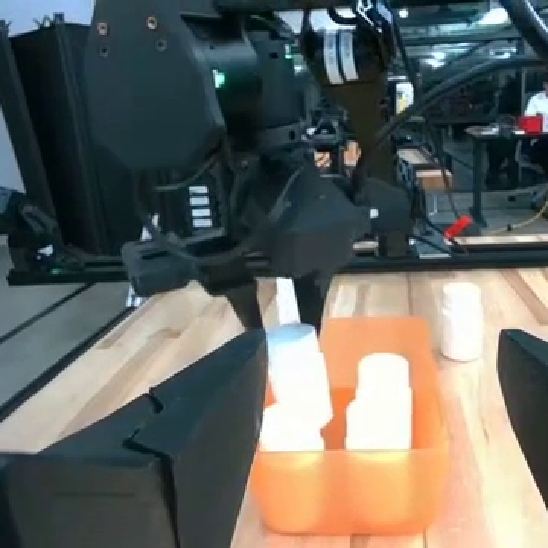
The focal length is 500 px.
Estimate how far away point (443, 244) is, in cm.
80.5
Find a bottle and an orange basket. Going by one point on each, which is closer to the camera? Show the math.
Bottle: at (463, 321), depth ≈ 48.3 cm
Orange basket: at (335, 492), depth ≈ 28.6 cm
Depths: 28.6 < 48.3
Closer to the camera: orange basket
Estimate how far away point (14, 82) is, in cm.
345.2
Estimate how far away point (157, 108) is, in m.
0.209
